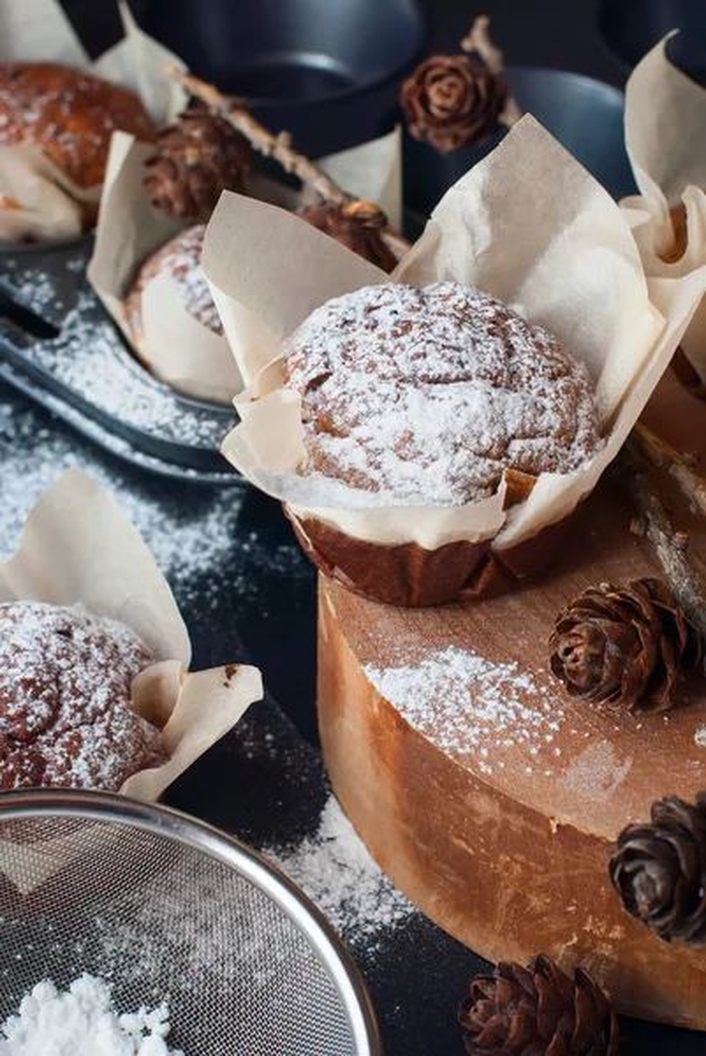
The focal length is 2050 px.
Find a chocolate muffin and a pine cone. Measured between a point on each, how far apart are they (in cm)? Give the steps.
Chocolate muffin: at (437, 395), depth ≈ 43.6 cm
Pine cone: at (624, 645), depth ≈ 42.1 cm
Difference in the image plane ≈ 6.5 cm
Depth difference = 43.6 − 42.1 = 1.5 cm
Straight-line distance = √(difference in the image plane² + depth difference²) = √(6.5² + 1.5²) = 6.7 cm
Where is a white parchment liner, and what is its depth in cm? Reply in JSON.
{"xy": [162, 300], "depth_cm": 54.7}
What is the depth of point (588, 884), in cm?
42.9
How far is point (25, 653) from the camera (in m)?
0.466
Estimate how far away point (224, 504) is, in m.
0.567
